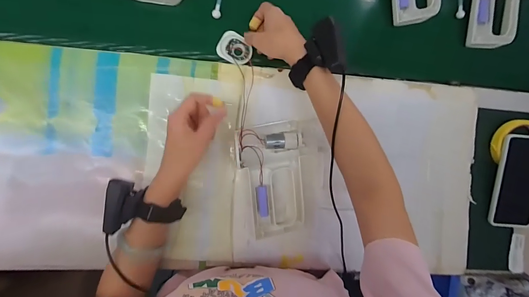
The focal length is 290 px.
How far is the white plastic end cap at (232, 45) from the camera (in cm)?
51.1
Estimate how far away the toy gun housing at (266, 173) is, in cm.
47.6
